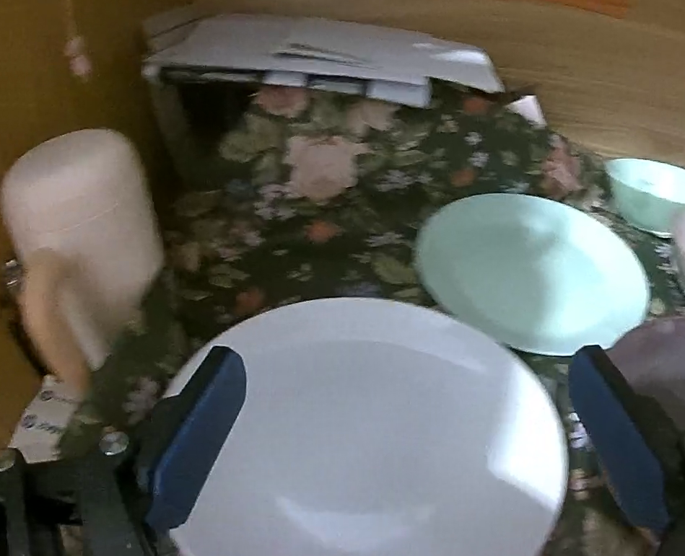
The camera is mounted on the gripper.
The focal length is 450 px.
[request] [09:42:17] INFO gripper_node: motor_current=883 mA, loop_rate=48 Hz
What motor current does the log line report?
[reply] 883 mA
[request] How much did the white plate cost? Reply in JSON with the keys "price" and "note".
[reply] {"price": null, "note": "The photo doesn't show what the plate cost."}
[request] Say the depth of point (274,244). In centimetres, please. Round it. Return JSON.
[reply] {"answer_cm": 35}
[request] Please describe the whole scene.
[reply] A large white plate sits between two dark blue gripper fingers, with a mint green plate behind it and a mint bowl-like dish at the right edge. They rest on a dark cloth with a flower pattern. A pale, rounded container with a handle stands on the left, and some white, paper-like items lie at the back near a wooden surface.
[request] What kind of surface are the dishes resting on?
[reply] A dark floral cloth
